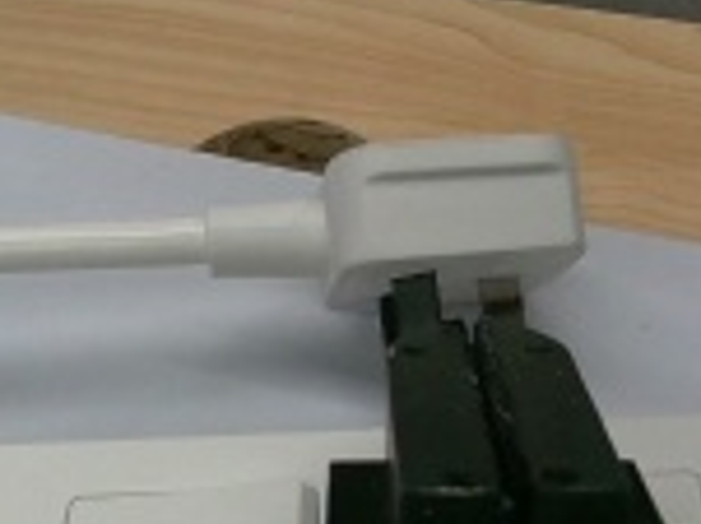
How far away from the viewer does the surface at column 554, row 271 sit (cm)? 14.8
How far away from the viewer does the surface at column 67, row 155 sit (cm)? 20.7
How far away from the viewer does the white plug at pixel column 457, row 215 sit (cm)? 13.7
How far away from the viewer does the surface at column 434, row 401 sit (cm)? 9.0
